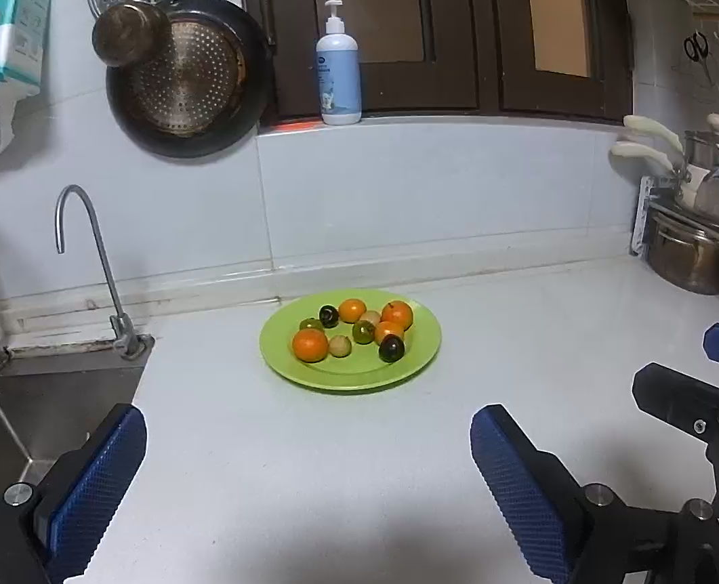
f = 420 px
- depth of the point at 499,15
No need to be exact.
- 569 mm
- So how far away from us is the point at 96,278 in this picture? No need to be exact.
- 564 mm
- Compute the depth of the point at 249,34 in camera coordinates. No need to be exact.
- 438 mm
- which of the point at 190,471 and the point at 121,108 does the camera see from farther away
- the point at 121,108
